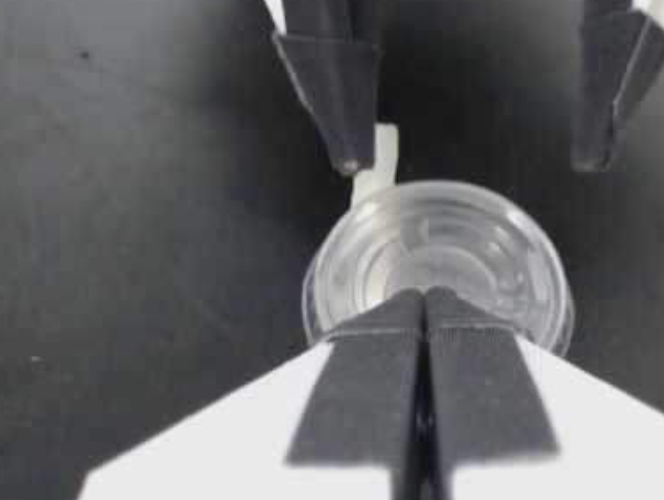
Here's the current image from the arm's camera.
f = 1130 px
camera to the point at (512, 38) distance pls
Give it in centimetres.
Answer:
about 25.8 centimetres
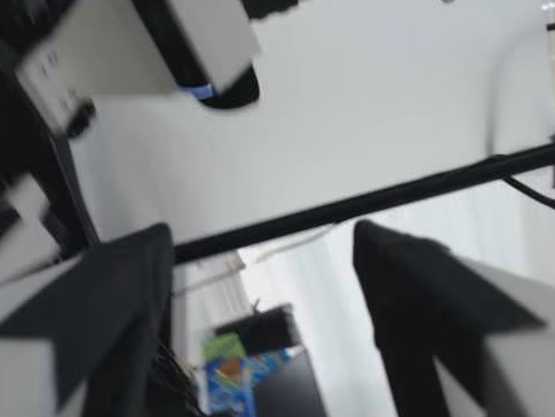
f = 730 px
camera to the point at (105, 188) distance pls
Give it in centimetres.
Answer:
about 88.5 centimetres
